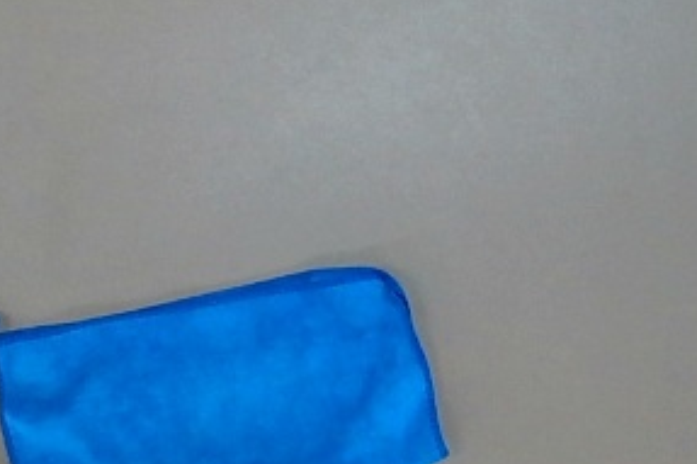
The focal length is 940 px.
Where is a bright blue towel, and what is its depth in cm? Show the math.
Position in the image: (219, 402)
Edge pixels: (0, 426), (431, 372)
Apparent span = sqrt((431 - 0)^2 + (426 - 372)^2) = 434 px
True span ≈ 29.9 cm
Depth = focal length * true span / apparent span = 940 * 29.9 / 434 = 64.8 cm
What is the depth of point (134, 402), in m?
0.648
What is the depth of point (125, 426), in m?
0.650
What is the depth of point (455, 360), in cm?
65.0
